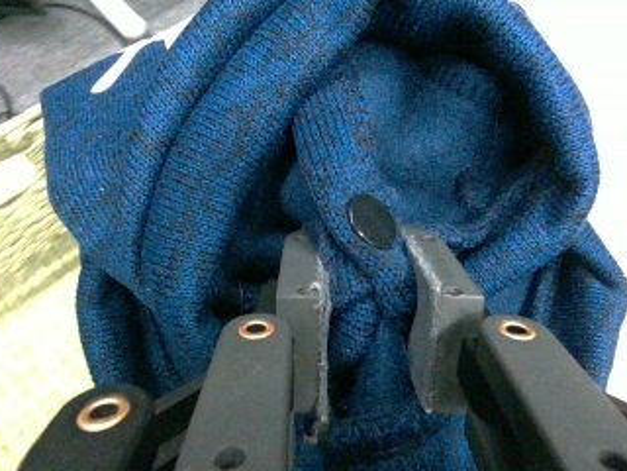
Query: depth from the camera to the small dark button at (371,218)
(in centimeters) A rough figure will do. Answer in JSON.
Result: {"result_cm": 9}
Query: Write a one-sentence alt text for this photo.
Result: A robot gripper's two grey fingers close around a bunched-up blue knitted garment with a dark button.
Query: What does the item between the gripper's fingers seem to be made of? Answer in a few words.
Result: Soft knitted fabric
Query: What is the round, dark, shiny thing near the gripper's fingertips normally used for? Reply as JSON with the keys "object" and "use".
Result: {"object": "button", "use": "fastening clothing"}
